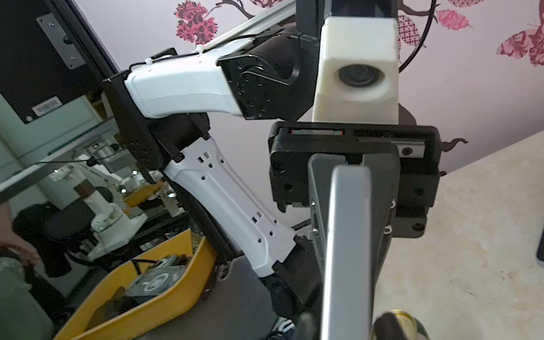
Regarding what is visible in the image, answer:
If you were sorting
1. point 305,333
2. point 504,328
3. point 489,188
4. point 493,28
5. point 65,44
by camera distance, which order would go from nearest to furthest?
1. point 305,333
2. point 504,328
3. point 489,188
4. point 493,28
5. point 65,44

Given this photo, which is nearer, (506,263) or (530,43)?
(506,263)

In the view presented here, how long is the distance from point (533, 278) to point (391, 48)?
0.46 m

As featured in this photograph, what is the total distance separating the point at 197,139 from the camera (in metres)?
0.51

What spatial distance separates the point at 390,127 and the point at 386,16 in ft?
0.24

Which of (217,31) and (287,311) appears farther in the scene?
(217,31)

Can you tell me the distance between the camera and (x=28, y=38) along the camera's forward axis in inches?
33.30

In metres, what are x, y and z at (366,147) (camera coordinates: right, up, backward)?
(0.053, 0.012, -0.192)

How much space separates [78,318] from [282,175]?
2.983 feet

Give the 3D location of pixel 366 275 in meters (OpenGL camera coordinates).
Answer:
(0.019, -0.019, -0.070)

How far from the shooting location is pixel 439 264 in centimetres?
55.2

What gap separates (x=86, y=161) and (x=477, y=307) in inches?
36.21

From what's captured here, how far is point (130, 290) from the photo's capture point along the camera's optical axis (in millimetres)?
981

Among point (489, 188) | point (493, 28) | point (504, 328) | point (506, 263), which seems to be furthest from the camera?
point (493, 28)

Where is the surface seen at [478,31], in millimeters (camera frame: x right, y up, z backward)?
(430, 272, -658)

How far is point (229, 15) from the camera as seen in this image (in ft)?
2.38

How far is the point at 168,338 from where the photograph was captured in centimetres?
83.1

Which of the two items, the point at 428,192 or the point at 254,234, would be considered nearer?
the point at 428,192

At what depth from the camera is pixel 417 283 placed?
549mm

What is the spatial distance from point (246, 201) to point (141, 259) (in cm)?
68.6

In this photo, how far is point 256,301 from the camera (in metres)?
0.75

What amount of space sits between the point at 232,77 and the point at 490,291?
0.43 meters

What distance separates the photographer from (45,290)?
4.648ft
